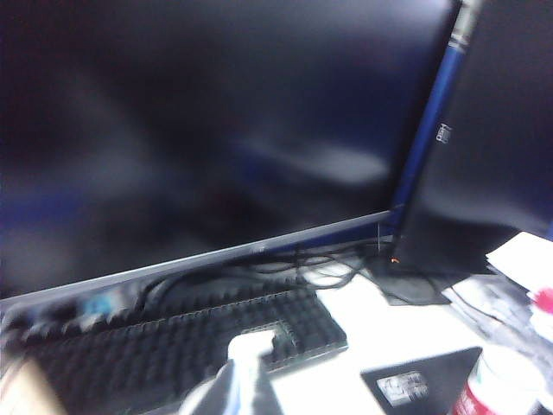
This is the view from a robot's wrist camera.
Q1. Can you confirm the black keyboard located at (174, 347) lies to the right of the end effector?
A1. No

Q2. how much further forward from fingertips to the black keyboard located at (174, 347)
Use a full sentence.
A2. In the gripper's forward direction, the gap from the tips to the black keyboard located at (174, 347) measures 26.0cm.

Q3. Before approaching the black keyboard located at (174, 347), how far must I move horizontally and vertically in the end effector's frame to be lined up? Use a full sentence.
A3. It's 12.2cm to the left and 28.8cm down in the gripper's frame.

